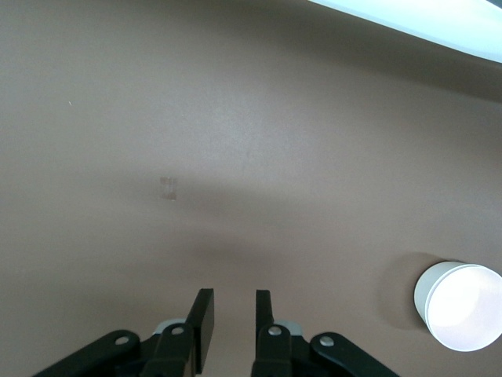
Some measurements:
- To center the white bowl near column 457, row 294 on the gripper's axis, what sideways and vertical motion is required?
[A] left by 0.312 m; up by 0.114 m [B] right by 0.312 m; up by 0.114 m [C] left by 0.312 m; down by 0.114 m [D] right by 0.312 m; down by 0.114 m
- D
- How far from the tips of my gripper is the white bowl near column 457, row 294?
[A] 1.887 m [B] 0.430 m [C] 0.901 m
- B
